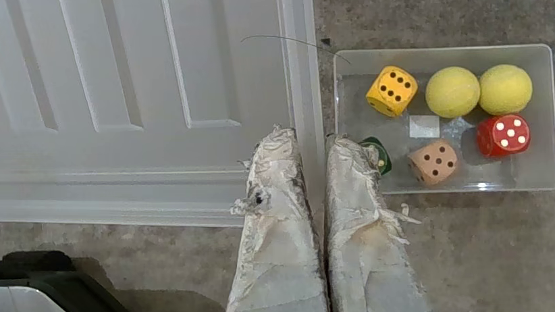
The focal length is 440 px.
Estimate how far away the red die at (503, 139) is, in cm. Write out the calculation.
True size: about 5.1 cm
Edges: (499, 116), (506, 155)
Size in the image = sqrt((506 - 499)^2 + (155 - 116)^2) = 40 px
Depth = focal length * true size / size in the image = 440 * 5.1 / 40 = 56.1 cm
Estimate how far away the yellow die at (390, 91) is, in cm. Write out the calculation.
True size: about 6.0 cm
Edges: (378, 110), (405, 71)
Size in the image = sqrt((405 - 378)^2 + (110 - 71)^2) = 47 px
Depth = focal length * true size / size in the image = 440 * 6.0 / 47 = 56.2 cm
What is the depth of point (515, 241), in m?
0.602
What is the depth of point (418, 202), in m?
0.610
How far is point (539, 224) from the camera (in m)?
0.602
